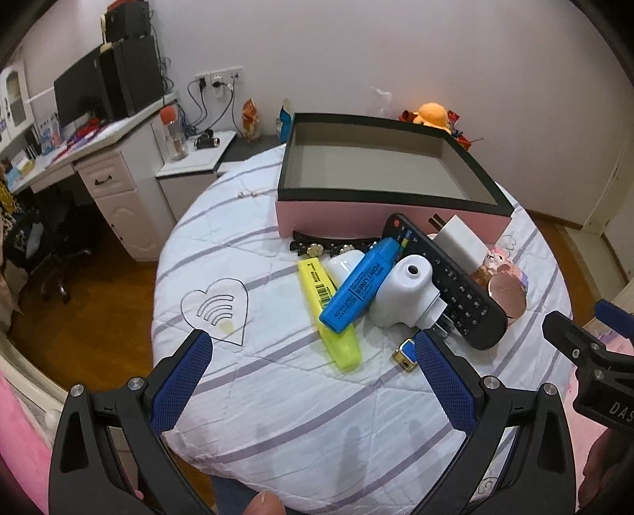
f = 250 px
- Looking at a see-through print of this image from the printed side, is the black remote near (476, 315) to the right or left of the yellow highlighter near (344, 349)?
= right
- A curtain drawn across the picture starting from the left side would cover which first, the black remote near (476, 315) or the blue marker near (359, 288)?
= the blue marker
